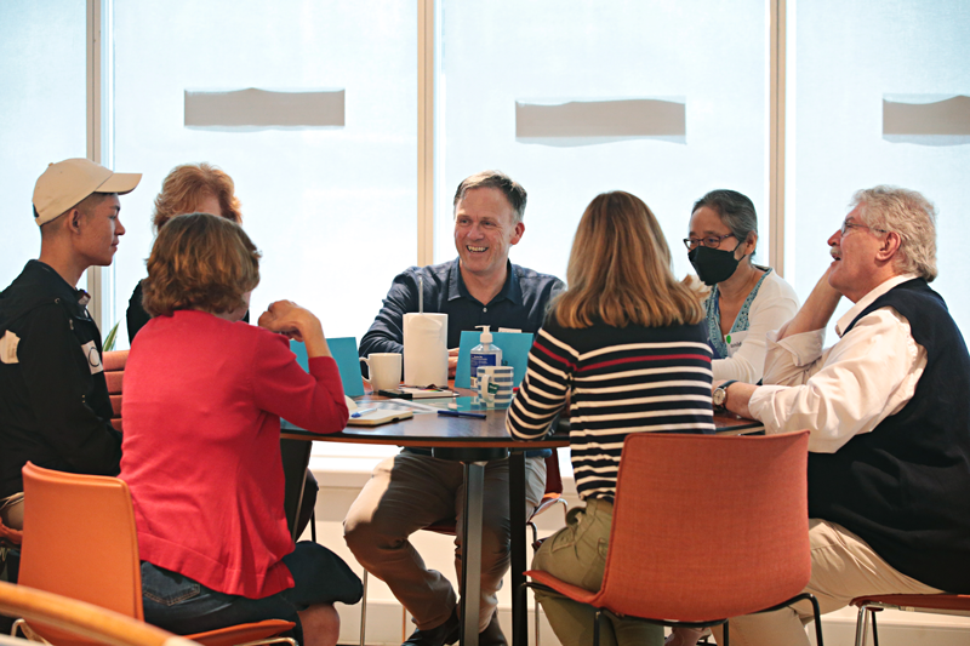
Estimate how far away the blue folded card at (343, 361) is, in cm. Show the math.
Edges: (290, 349), (357, 349)
Physical span ~ 18.6 cm
Apparent span = 357 - 290 = 67 px
Focal length ~ 2160 px
Distance from the camera = focal length * physical span / apparent span = 2160 * 18.6 / 67 = 599.6 cm
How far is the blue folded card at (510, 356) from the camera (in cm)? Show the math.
Edges: (458, 358), (527, 358)
Physical span ~ 19.6 cm
Apparent span = 527 - 458 = 69 px
Distance from the camera = focal length * physical span / apparent span = 2160 * 19.6 / 69 = 613.6 cm
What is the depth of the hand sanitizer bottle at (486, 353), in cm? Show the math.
Edges: (488, 325), (471, 388)
Physical span ~ 17.8 cm
Apparent span = sqrt((488 - 471)**2 + (388 - 325)**2) = 65 px
Distance from the camera = focal length * physical span / apparent span = 2160 * 17.8 / 65 = 591.5 cm
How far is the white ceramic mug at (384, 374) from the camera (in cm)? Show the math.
Edges: (361, 359), (402, 359)
Physical span ~ 11.5 cm
Apparent span = 402 - 361 = 41 px
Distance from the camera = focal length * physical span / apparent span = 2160 * 11.5 / 41 = 605.9 cm
